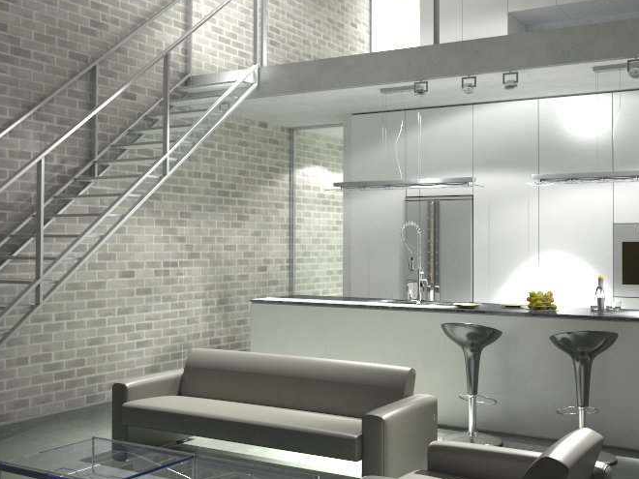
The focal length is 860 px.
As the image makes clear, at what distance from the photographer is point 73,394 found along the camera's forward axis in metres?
7.65

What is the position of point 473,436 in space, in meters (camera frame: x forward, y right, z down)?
(6.63, 1.16, 1.49)

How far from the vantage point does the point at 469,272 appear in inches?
358

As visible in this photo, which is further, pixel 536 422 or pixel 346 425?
pixel 536 422

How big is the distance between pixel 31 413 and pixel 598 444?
16.5 ft

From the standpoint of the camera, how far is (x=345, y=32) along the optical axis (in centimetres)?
1231

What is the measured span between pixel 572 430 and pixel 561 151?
3.06 meters

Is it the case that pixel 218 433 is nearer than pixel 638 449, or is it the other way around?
pixel 218 433

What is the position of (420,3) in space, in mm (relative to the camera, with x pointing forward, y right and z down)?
(11697, 1364, -3200)

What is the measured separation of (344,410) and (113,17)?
4.56 metres

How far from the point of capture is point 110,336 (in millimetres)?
8075

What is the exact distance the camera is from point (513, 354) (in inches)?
275

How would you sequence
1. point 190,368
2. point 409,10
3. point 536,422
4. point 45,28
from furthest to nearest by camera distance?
point 409,10 > point 45,28 > point 536,422 > point 190,368

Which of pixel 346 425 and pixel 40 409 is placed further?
pixel 40 409

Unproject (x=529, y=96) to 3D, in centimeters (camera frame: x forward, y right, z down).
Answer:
(875, 209, -144)

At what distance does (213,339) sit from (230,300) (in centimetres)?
53

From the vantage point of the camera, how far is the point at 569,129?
865 centimetres

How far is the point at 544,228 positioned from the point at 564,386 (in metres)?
2.37

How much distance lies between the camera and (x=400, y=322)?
24.4 ft

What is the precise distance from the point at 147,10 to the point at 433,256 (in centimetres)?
394

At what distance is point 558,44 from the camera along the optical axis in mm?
7212

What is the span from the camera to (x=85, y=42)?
25.5 feet

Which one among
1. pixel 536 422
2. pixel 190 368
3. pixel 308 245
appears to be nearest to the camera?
pixel 190 368
